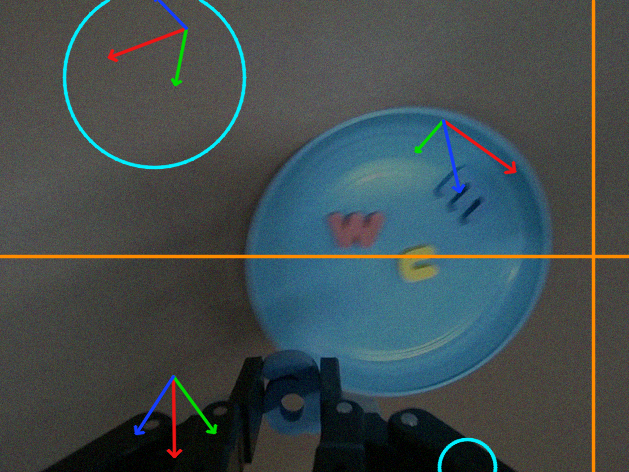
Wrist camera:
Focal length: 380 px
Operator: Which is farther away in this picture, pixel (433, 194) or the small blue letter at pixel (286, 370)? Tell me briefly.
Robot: Farther: pixel (433, 194)
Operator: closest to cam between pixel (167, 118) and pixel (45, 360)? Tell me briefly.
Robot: Pixel (167, 118) is in front.
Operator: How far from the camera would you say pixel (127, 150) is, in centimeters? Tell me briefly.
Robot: That's 24.0cm.
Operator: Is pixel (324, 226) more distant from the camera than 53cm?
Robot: no
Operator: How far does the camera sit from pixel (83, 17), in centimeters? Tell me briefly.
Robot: Depth: 21.9cm.
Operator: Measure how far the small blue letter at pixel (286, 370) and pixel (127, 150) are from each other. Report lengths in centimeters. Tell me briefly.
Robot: Close to 17.9cm.
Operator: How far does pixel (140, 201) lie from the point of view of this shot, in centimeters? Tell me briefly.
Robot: Approximately 24.8cm.
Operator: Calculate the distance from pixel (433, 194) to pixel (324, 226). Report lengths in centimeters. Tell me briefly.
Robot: It's about 7.6cm.
